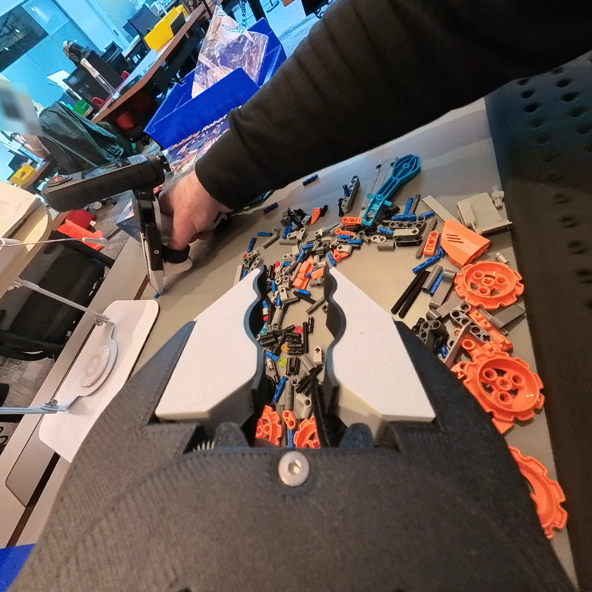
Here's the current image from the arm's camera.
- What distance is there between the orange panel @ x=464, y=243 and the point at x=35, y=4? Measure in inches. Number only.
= 302.9
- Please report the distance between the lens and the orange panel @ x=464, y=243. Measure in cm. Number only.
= 20.0
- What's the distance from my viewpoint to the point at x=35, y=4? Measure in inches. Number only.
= 163.7
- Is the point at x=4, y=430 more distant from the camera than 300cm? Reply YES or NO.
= NO
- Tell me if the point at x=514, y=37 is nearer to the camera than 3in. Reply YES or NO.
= NO
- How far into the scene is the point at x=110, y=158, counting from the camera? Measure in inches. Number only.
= 121.6
